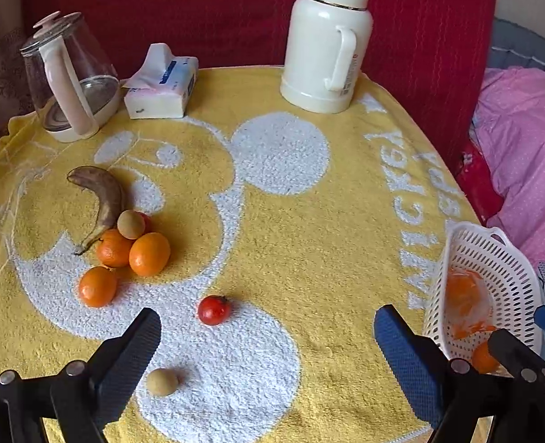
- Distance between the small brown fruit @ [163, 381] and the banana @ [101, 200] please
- ~20.8 centimetres
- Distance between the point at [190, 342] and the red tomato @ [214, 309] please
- ~4.3 centimetres
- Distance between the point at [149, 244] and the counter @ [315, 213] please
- ~18.2 centimetres
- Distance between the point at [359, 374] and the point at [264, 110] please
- ~38.0 centimetres
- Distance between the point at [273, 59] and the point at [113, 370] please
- ~89.6 centimetres
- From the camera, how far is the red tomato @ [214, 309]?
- Depth: 22.6 centimetres.
